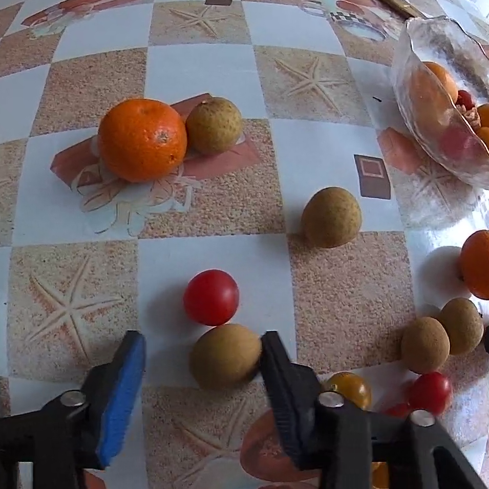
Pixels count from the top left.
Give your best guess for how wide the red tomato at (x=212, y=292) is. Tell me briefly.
The physical width of the red tomato at (x=212, y=292) comes out to 2.0 centimetres.
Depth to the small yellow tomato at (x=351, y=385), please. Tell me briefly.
Measured from the camera, the small yellow tomato at (x=351, y=385) is 10.5 centimetres away.
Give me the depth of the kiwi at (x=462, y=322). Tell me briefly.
From where the picture was taken, the kiwi at (x=462, y=322) is about 10.6 centimetres away.
